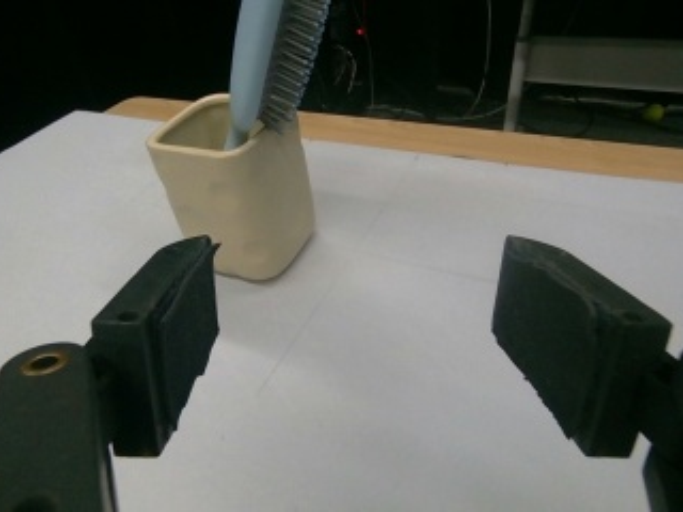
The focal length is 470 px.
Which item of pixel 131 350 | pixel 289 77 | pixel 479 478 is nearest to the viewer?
pixel 131 350

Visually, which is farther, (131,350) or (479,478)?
(479,478)

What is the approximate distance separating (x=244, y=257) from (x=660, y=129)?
6.323 ft

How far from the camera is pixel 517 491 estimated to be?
21.4 cm

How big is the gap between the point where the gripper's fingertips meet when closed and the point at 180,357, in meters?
0.05

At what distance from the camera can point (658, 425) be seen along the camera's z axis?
69 mm

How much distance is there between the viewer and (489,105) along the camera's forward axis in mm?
1830

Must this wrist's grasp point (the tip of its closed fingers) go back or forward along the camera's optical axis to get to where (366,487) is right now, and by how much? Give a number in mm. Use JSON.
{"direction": "forward", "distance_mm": 108}

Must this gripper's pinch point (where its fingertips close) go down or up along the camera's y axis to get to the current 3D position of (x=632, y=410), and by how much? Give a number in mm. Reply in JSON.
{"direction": "down", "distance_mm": 18}

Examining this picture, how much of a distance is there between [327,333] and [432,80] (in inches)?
68.57

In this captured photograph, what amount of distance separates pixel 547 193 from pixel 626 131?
1.67 metres

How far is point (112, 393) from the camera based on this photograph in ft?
0.23

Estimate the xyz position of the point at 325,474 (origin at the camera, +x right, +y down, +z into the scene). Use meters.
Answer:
(-0.008, 0.107, 0.227)

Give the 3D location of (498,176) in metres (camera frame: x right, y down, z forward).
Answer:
(0.135, -0.069, 0.408)

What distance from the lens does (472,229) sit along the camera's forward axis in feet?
1.17

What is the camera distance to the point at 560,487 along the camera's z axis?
213 millimetres

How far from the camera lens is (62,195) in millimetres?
469

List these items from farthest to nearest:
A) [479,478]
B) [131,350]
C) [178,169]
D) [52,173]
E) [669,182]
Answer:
[52,173] → [669,182] → [178,169] → [479,478] → [131,350]

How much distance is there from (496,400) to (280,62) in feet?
0.70

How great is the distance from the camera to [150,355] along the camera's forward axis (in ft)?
0.23

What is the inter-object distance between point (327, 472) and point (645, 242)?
0.866ft

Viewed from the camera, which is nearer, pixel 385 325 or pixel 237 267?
pixel 385 325

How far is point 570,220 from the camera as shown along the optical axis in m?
0.35

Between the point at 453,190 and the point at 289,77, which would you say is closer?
the point at 289,77

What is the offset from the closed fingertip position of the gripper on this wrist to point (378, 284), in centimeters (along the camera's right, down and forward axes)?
(2.2, 1.3, 21.0)

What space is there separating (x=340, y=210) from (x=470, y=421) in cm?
20.7

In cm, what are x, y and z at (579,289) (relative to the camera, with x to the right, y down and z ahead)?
(3.9, 0.5, 7.9)
